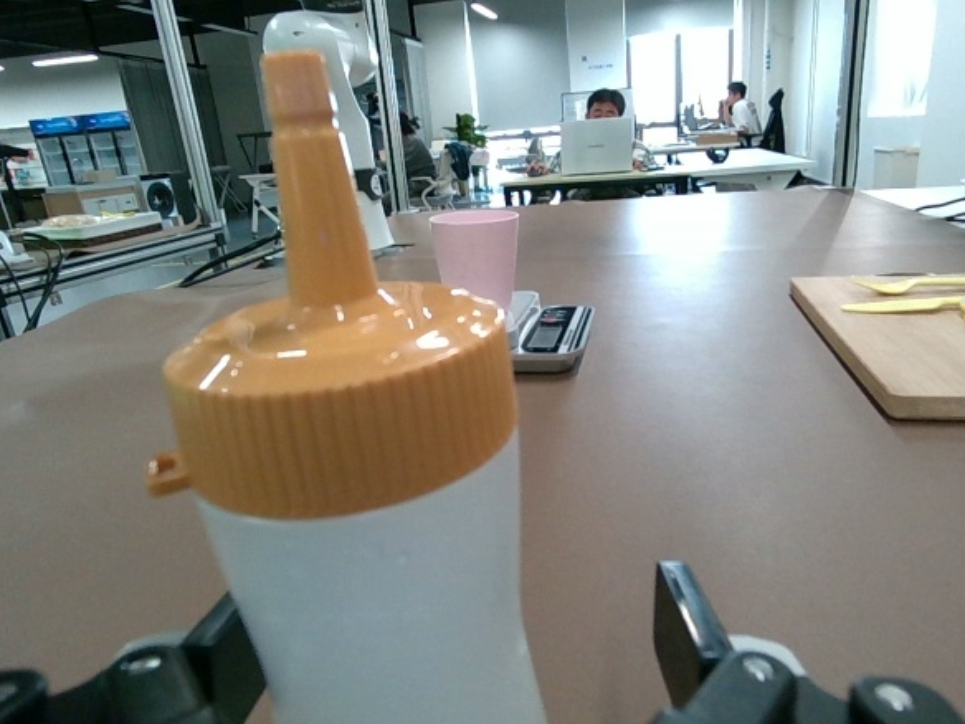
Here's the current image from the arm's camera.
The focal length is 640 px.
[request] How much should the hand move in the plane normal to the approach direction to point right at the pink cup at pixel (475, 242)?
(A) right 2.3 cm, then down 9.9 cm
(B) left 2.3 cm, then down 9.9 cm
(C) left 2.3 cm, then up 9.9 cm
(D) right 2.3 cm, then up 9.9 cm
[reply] (C)
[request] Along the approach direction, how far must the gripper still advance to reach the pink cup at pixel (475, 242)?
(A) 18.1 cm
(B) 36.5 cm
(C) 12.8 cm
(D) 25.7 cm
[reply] (B)
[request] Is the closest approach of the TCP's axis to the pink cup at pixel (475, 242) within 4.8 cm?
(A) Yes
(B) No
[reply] (B)
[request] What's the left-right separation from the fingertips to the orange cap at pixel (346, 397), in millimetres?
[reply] Left 11 mm.
